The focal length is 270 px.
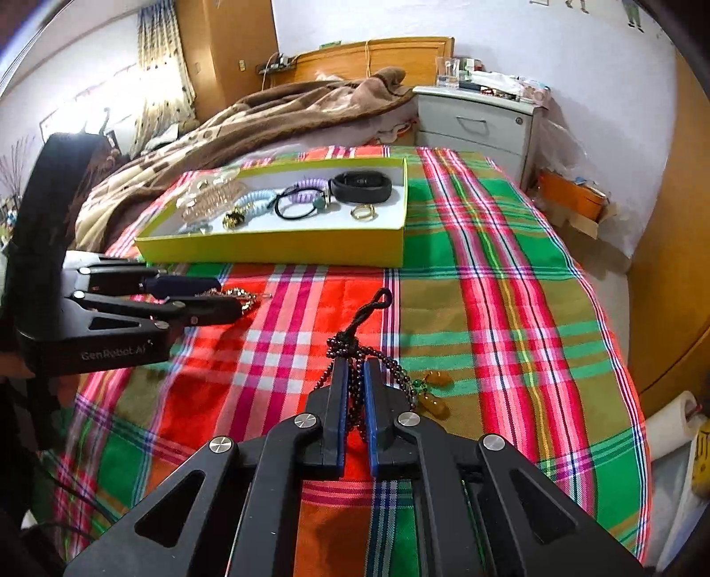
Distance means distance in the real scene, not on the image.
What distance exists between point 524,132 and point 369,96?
504 millimetres

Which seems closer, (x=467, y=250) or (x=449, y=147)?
(x=467, y=250)

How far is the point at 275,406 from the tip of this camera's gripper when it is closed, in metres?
0.047

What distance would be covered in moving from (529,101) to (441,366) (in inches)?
38.54

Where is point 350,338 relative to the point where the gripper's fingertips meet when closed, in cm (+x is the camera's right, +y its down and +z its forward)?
(-0.2, -1.6, 0.6)

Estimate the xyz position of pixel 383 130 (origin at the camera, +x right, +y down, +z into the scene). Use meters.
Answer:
(0.100, -0.546, 0.766)

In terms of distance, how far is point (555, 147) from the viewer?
0.699 m

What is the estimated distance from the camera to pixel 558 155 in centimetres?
71.2

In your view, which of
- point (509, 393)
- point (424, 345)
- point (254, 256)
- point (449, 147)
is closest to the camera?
point (509, 393)

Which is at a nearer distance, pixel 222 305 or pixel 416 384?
pixel 416 384

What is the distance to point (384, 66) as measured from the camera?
1.010m

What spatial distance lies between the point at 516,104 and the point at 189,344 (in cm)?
91.7

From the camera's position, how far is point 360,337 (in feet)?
0.519

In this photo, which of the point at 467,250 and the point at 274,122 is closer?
the point at 467,250

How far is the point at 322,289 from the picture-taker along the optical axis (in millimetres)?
186

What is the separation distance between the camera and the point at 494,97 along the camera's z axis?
1.881 feet

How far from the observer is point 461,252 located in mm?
198

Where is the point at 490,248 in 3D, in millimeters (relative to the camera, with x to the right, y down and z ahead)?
(111, -40, 200)

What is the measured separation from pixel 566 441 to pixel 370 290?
0.155m

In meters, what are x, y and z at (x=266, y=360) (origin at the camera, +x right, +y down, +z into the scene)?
(-0.051, 0.037, 0.153)

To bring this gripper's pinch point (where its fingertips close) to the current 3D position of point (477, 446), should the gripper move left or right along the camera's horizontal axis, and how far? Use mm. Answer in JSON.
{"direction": "right", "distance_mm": 35}

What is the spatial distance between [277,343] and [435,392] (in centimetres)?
9.5

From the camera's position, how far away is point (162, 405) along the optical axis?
13.0 cm

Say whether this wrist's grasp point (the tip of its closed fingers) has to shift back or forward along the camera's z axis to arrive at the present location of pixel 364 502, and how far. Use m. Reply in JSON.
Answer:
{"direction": "back", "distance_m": 0.034}

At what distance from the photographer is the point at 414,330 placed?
15.7 centimetres

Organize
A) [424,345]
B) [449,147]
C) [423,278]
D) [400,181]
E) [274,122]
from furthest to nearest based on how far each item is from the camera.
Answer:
[449,147] > [274,122] > [400,181] > [423,278] > [424,345]

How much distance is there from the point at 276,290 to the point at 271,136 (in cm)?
56.5
